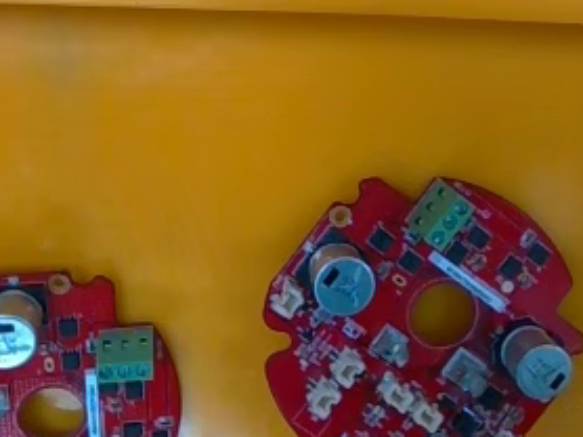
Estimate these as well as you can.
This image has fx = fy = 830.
Find the true width of the green block located at (120,351). Reply in plain English.
About 16 mm.
How far from the camera would you say the green block located at (120,351) is? Reply in plain English.
Estimated at 236 mm.
